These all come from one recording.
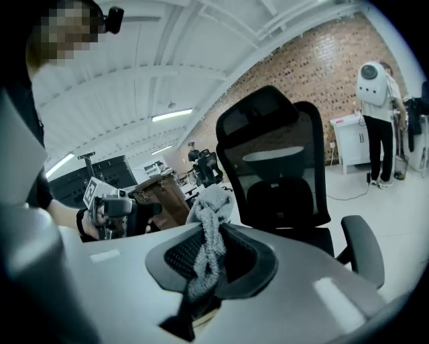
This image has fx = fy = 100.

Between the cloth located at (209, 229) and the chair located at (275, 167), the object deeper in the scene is the chair.
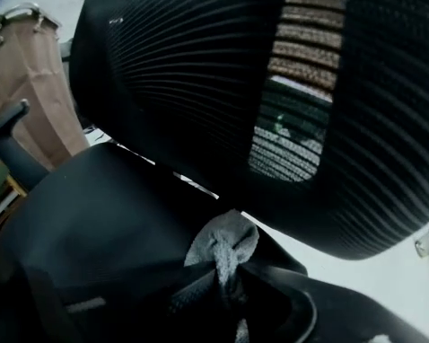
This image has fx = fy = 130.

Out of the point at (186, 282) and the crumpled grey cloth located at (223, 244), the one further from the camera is the crumpled grey cloth located at (223, 244).
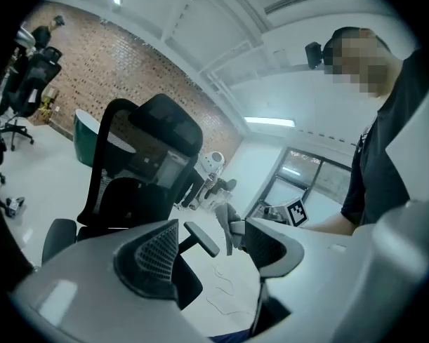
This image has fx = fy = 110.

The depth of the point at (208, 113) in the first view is 3.1 m.
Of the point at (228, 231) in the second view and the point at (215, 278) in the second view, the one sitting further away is the point at (228, 231) in the second view.
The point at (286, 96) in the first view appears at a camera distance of 1.4 m.
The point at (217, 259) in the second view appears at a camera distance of 0.1 m.
